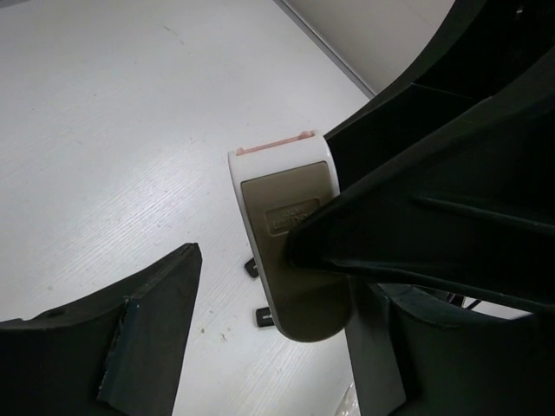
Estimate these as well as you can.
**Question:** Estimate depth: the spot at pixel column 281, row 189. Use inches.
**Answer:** 3.5in

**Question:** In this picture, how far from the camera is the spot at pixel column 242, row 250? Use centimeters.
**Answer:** 47.3cm

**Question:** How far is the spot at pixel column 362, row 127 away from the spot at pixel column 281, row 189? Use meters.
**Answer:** 0.049m

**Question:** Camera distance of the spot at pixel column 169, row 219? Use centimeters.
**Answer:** 44.4cm

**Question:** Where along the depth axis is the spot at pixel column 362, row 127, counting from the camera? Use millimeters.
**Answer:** 119mm

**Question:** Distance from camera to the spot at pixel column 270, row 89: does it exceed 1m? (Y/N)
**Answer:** N

